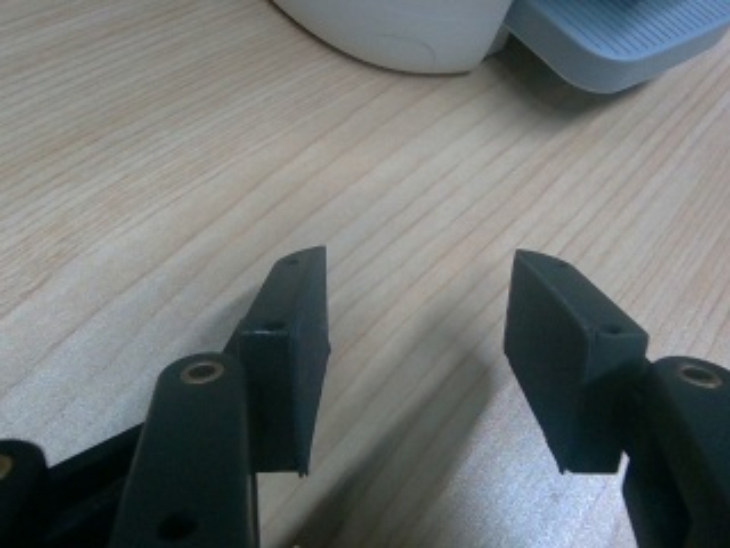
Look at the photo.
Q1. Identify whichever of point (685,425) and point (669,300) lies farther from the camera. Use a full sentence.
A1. Of the two, point (685,425) and point (669,300), the farther is point (669,300).

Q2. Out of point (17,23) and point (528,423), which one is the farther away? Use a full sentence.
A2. Between point (17,23) and point (528,423), the one lying at greater depth is point (17,23).

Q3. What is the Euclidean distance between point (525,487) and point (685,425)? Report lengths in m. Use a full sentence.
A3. Point (685,425) lies at a distance from point (525,487) of about 0.052 m.

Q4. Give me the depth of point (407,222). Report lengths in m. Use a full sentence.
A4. The distance from the camera to point (407,222) comes out to 0.127 m.

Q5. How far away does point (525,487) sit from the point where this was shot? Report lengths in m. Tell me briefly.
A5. Judging by eye, point (525,487) is 0.101 m from the camera.

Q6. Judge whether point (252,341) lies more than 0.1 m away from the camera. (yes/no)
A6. No.

